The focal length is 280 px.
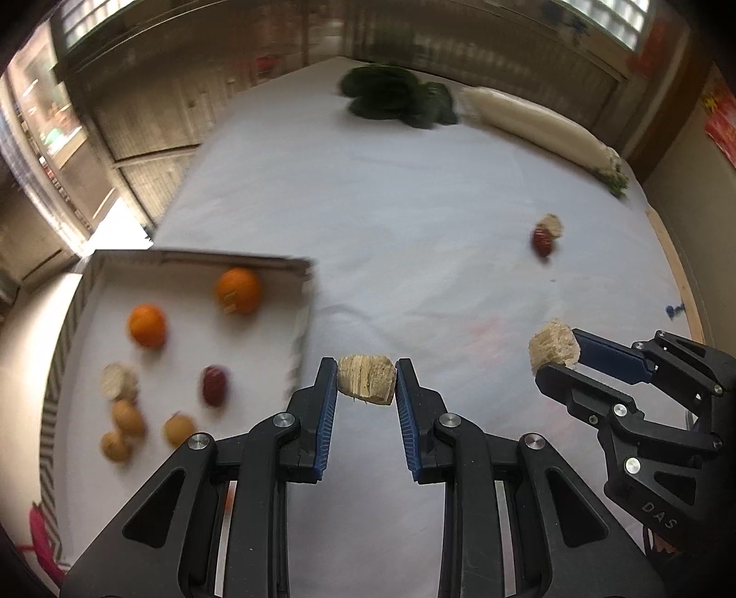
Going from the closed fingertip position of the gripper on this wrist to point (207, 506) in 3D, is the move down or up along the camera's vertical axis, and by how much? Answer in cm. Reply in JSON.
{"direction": "down", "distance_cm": 1.8}

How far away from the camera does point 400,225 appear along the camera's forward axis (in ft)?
0.80

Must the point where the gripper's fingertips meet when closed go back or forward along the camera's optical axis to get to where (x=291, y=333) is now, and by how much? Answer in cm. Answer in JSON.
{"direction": "forward", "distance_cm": 5.9}

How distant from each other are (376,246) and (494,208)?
0.14 m

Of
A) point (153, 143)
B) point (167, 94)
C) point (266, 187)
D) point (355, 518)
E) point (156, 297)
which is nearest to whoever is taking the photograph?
point (355, 518)

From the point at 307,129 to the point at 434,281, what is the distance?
25.6 cm

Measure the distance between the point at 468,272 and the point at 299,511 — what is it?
22.0 centimetres

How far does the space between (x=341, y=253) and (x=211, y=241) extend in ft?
0.39

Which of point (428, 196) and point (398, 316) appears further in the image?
point (428, 196)

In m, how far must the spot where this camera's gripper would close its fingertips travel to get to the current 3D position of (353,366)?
0.02

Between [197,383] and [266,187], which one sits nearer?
[197,383]

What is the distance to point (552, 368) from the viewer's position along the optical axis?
113mm

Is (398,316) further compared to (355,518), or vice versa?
(398,316)

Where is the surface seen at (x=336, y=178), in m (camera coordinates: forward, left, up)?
(0.266, 0.028, 0.123)

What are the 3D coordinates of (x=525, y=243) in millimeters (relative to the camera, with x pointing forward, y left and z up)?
(249, -161, 58)

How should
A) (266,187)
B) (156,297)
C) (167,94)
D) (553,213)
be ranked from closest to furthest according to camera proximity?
1. (156,297)
2. (266,187)
3. (553,213)
4. (167,94)

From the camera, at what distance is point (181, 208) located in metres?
0.24

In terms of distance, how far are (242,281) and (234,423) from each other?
0.09m

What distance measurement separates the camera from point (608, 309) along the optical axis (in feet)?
0.73

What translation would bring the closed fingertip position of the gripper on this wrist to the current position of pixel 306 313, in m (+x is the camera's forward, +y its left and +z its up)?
(0.041, 0.035, 0.027)

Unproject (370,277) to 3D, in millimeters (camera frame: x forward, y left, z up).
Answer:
(217, -5, 18)

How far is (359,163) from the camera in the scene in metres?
0.28

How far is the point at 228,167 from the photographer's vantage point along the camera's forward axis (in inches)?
10.66

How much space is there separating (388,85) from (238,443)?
0.42 m

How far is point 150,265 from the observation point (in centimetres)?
19.1

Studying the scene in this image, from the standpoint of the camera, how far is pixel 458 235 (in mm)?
243

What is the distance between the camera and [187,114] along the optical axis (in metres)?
0.52
